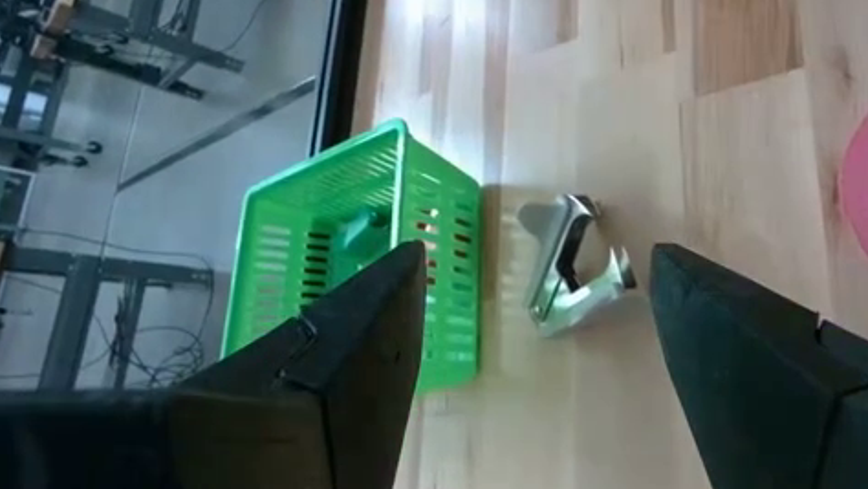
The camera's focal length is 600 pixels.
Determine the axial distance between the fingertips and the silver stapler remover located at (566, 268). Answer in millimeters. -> Something like 96 millimeters.
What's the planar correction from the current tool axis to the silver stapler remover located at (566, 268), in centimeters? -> You'd move 1.4 centimeters to the right and 5.2 centimeters down.
